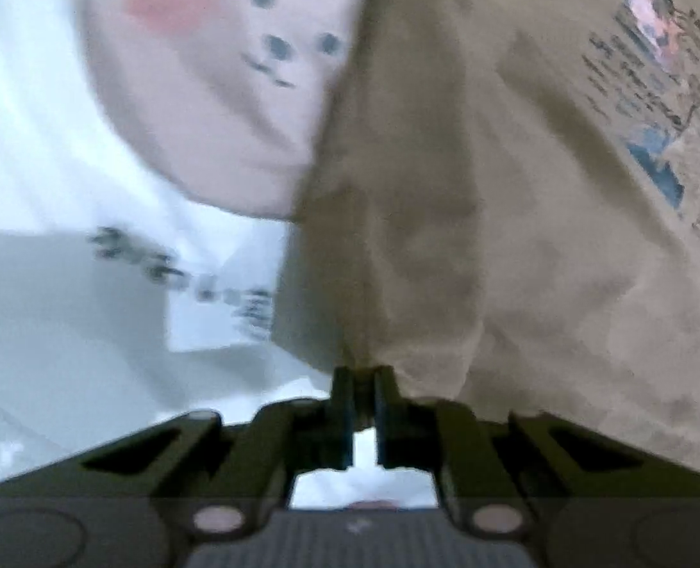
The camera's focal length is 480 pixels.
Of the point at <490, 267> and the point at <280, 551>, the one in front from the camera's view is the point at <280, 551>.
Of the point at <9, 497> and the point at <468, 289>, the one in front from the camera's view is the point at <9, 497>.
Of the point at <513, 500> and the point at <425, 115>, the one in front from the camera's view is the point at <513, 500>.
